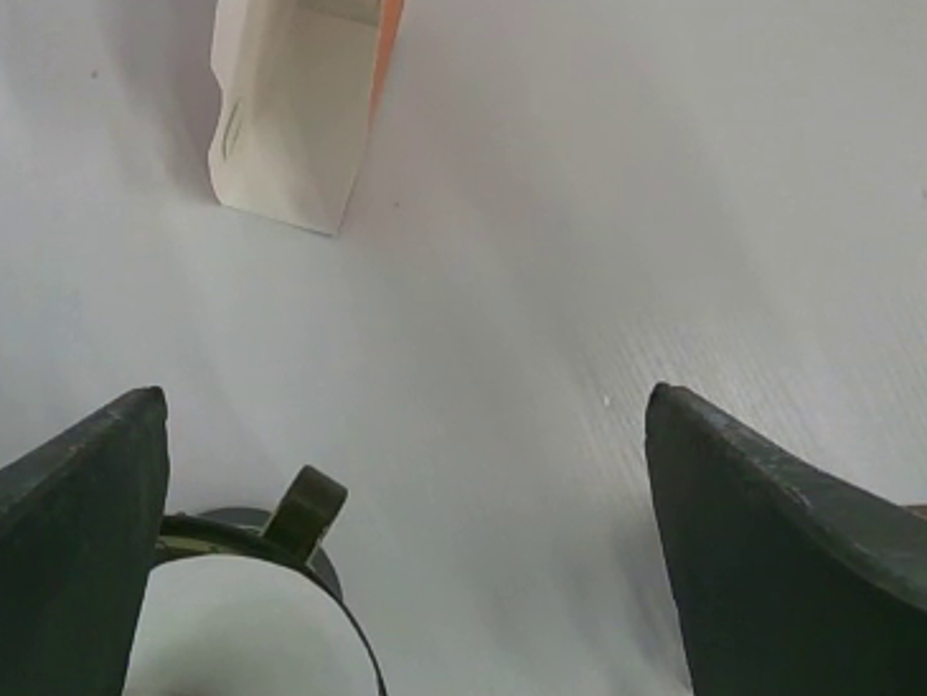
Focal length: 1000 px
The forward offset of the orange-and-white box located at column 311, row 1 from the gripper's fingertips along the tool axis is 31.6 centimeters.
Centering the tool tip on the orange-and-white box calls for a sideways translation of 4.7 centimeters left.
